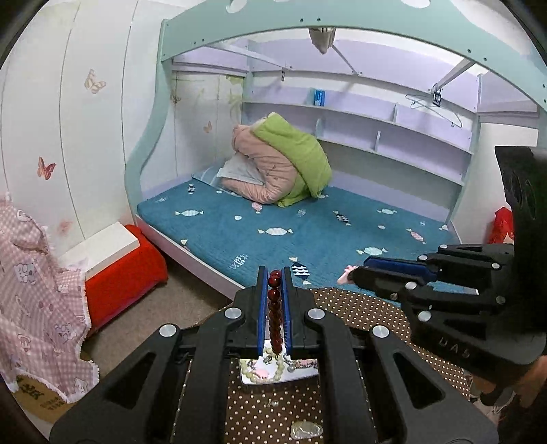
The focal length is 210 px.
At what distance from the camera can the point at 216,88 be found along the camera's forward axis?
1.37 meters

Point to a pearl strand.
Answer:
(263, 371)

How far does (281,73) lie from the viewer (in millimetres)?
1448

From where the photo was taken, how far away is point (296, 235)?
1.05 metres

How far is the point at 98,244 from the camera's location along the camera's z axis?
856mm

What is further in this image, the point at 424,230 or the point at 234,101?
the point at 234,101

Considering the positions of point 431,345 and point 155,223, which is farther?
point 155,223

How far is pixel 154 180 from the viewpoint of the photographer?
1228 mm

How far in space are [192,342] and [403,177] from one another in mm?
1640

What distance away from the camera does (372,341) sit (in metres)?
0.06

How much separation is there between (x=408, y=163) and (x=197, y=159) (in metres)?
1.55

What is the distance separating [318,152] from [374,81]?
2.404 feet

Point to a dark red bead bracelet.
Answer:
(274, 307)

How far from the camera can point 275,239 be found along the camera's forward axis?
100.7cm

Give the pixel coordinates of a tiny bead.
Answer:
(272, 403)

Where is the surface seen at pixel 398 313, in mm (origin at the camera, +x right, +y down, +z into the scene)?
(259, 194, 346)

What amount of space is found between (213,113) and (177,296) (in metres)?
1.36

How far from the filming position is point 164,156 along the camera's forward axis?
123.8 centimetres

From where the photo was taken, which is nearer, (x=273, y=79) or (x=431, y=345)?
(x=431, y=345)

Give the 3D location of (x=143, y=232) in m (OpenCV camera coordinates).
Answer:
(-0.834, 0.078, 1.154)
